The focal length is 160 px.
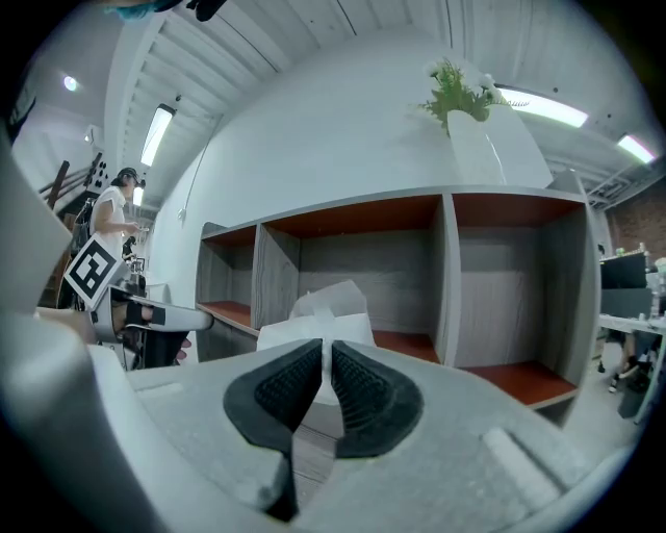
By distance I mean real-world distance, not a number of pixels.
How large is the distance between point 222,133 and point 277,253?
1462mm

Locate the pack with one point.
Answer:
(311, 322)

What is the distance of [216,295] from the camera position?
46.2 centimetres

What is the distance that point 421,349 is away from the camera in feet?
0.643

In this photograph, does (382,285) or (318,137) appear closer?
(382,285)

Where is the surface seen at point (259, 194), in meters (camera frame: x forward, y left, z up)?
(0.509, 0.259, 0.256)

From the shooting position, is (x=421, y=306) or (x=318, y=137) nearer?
(x=421, y=306)

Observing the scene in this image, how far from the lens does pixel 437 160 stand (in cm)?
27.1

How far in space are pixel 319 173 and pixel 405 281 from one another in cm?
35.5

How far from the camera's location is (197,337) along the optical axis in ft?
1.258

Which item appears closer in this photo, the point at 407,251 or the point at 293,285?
the point at 407,251

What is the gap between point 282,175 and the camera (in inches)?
18.41

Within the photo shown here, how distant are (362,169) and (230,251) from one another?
50.7cm

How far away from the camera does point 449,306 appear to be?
0.148m

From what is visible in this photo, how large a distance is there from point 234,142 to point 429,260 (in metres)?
1.183

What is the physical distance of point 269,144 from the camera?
0.541m

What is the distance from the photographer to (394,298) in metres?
0.290

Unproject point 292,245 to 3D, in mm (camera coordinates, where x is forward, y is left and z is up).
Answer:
(370, 93, 48)
